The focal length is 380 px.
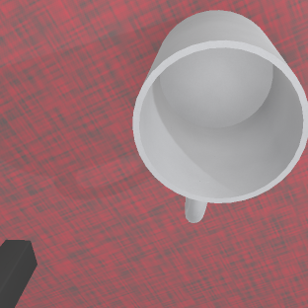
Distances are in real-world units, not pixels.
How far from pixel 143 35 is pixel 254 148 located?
102mm

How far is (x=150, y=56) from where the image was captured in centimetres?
25.6

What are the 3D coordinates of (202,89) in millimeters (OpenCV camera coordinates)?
(33, -44, 258)

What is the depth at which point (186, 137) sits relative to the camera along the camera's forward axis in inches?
9.66

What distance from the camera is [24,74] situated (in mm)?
273

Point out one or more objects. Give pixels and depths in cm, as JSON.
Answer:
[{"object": "mug", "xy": [219, 113], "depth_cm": 26.4}]

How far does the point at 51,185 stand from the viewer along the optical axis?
1.028 ft

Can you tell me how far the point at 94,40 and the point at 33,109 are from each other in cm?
6.8

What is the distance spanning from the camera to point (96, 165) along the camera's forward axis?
0.985 feet

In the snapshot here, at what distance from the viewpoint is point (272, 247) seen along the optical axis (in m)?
0.318

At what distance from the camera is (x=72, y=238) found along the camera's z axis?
33.7 centimetres

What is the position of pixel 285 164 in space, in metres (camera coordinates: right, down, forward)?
(0.064, 0.005, 0.182)

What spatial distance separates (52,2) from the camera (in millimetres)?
248
